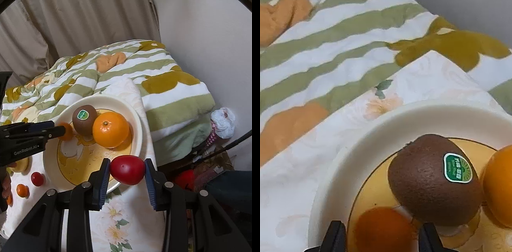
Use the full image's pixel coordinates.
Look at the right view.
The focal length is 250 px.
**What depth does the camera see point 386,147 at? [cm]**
17.8cm

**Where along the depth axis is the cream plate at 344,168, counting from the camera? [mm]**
152mm

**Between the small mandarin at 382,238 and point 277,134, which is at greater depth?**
point 277,134

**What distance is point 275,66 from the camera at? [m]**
0.526m

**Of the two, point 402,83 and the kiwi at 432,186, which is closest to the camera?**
the kiwi at 432,186

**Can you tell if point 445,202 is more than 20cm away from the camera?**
no

